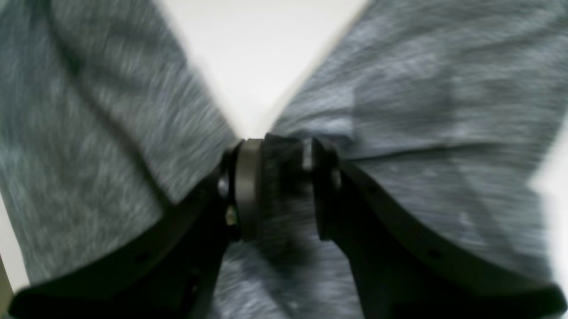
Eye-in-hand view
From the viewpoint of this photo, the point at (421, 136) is 11cm away.
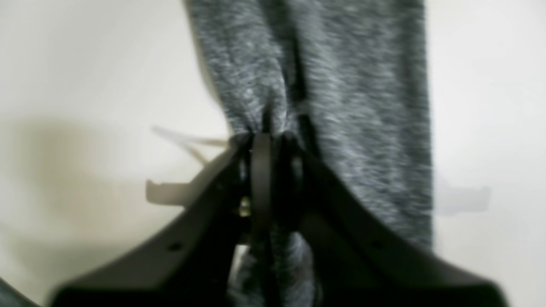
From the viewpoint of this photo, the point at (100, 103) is 12cm away.
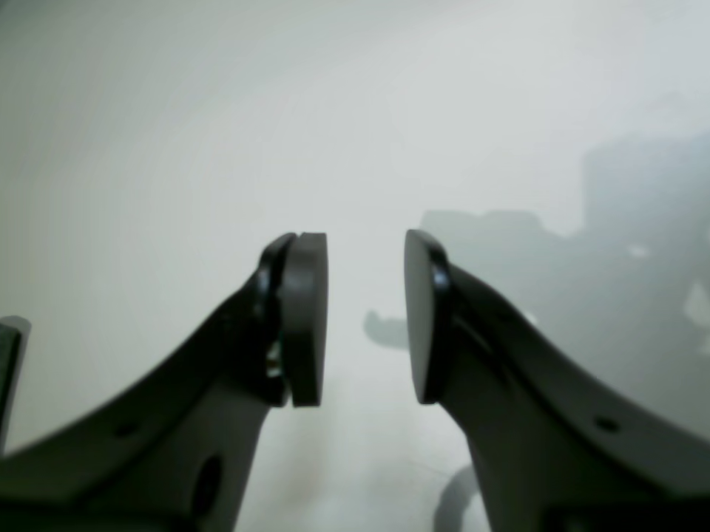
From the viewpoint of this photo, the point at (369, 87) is 22cm away.
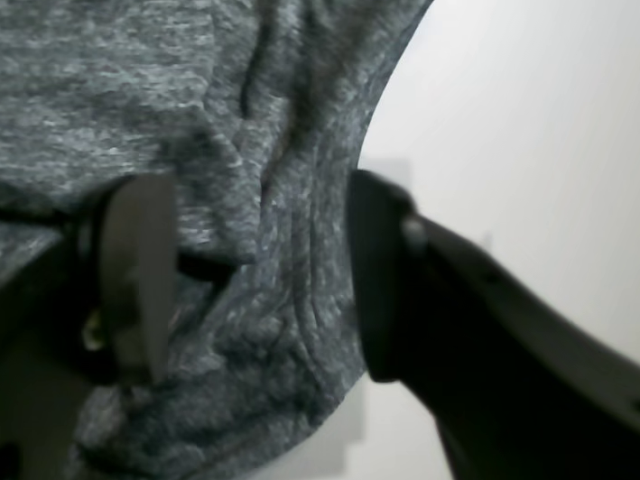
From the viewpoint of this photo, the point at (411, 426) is 22cm away.
